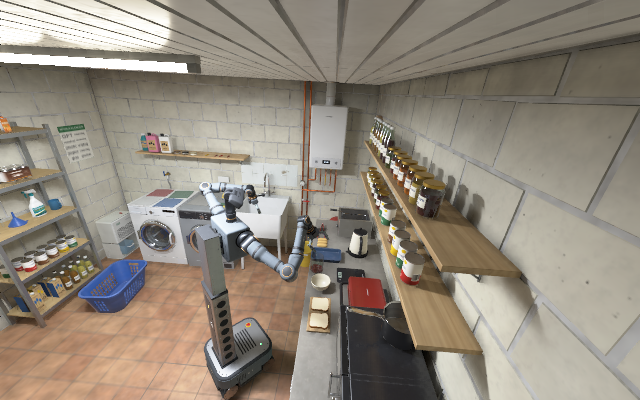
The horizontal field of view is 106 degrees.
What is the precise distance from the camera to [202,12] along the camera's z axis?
420mm

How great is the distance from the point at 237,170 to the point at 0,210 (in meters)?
2.128

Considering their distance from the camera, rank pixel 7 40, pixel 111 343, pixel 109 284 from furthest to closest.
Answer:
pixel 109 284 → pixel 111 343 → pixel 7 40

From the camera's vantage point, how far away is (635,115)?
1.328ft

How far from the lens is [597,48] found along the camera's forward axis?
47.2cm

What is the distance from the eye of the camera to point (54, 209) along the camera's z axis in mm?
2452

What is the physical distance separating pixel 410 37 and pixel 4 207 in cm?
353.9

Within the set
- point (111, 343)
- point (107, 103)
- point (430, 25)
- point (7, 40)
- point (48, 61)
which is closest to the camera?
point (430, 25)

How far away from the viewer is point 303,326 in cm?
145.1

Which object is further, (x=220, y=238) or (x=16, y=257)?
(x=16, y=257)

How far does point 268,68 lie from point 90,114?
289.6 centimetres

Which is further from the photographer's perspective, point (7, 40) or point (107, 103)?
point (107, 103)

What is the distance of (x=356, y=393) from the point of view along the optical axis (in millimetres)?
901

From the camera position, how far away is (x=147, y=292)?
2759mm

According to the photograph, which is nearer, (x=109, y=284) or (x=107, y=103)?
(x=109, y=284)

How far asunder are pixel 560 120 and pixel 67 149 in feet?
13.156

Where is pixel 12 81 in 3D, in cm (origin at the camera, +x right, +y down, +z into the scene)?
(-279.9, -107.9, 220.6)

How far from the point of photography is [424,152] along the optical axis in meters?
1.307

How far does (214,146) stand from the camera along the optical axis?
313.3cm

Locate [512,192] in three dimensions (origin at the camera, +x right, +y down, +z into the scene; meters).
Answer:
(0.524, -0.020, 0.660)

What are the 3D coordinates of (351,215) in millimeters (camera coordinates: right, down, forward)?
(330, 162, 2539)

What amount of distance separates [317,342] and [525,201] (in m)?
1.217

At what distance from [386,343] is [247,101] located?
2.812m
